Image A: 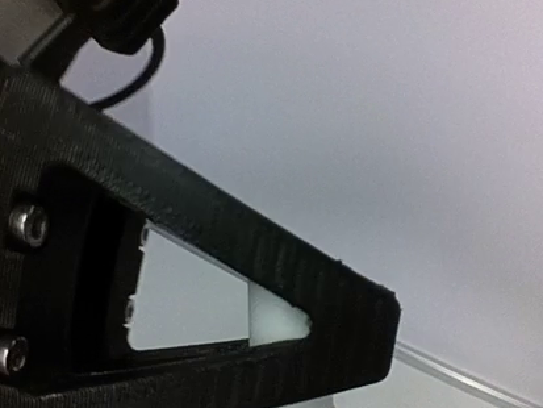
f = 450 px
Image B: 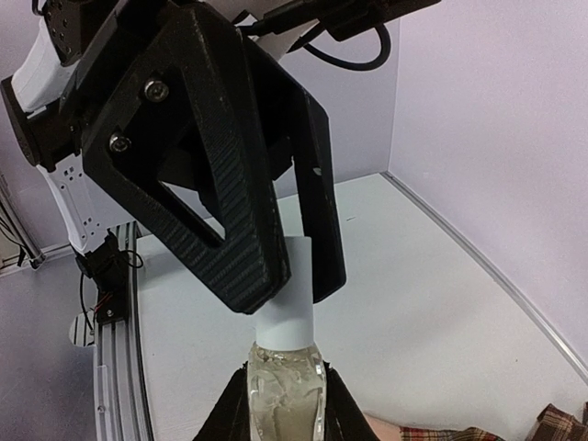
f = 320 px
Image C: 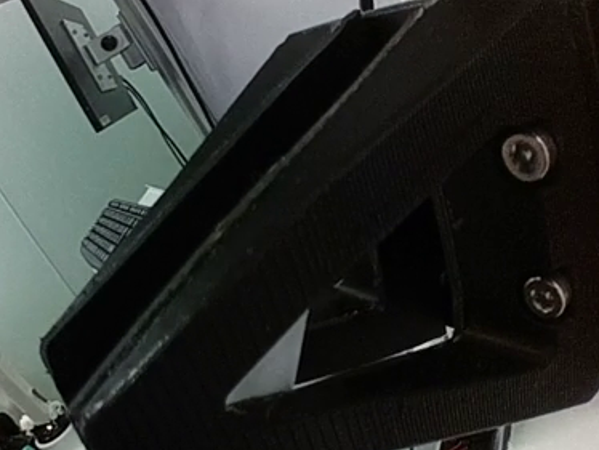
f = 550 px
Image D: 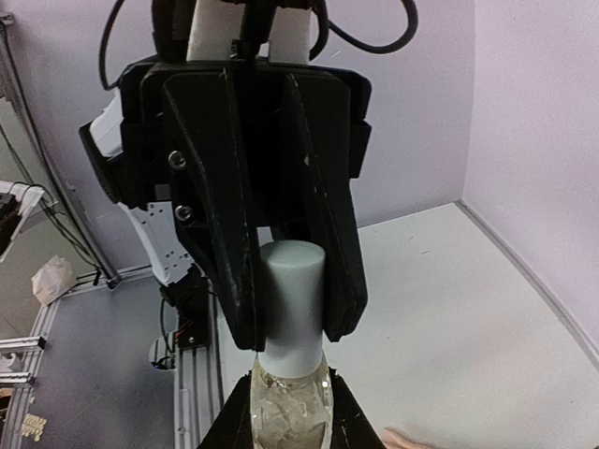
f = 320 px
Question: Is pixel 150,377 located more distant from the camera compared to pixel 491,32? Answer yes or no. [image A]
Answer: no

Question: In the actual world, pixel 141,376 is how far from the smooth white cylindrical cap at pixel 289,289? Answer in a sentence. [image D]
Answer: My estimate is 66.9 centimeters.

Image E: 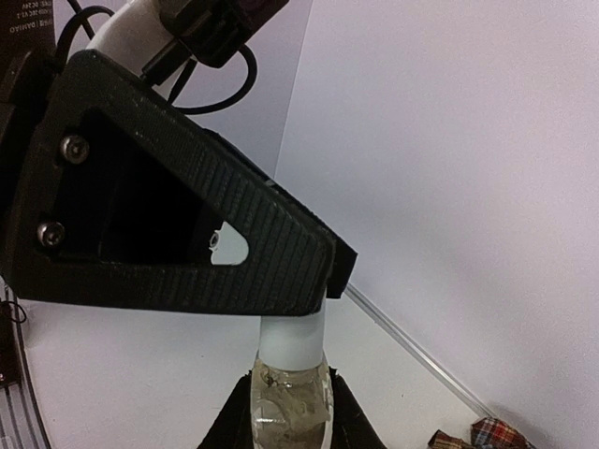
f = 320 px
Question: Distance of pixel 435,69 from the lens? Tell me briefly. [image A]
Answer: Looks like 51.1 centimeters.

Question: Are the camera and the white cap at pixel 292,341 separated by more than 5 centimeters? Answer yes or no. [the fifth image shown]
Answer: yes

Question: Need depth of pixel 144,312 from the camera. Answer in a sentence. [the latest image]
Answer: It's roughly 59.7 centimeters from the lens.

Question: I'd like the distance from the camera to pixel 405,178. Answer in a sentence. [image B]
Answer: I'd estimate 87.9 centimeters.

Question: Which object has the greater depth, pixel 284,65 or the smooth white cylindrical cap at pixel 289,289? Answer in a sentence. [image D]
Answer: Pixel 284,65 is more distant.

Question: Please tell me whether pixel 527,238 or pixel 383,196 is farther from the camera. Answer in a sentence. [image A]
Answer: Pixel 383,196 is deeper.

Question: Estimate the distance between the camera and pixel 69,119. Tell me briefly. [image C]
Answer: 136.5 centimeters from the camera.

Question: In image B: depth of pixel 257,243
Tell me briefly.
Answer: Somewhere near 6.8 centimeters.

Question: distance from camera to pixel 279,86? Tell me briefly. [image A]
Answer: Somewhere near 66.9 centimeters.

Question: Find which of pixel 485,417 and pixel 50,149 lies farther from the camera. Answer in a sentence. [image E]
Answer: I'd go with pixel 485,417.

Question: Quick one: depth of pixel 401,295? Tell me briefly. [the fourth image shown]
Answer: Roughly 66.0 centimeters.

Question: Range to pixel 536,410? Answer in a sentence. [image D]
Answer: It's roughly 38.5 centimeters from the lens.

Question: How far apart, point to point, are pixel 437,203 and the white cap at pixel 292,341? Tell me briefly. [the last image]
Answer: About 58.8 centimeters, straight-line.

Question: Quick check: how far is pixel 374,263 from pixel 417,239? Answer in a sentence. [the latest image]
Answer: It comes to 13.8 centimeters.

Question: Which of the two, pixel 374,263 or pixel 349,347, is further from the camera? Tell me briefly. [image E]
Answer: pixel 374,263

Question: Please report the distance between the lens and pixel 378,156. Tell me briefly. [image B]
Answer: Roughly 90.9 centimeters from the viewpoint.

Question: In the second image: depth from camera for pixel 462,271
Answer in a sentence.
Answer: The depth is 59.9 centimeters.

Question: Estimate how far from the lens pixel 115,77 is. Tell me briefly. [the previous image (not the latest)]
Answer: Depth: 54.4 centimeters.

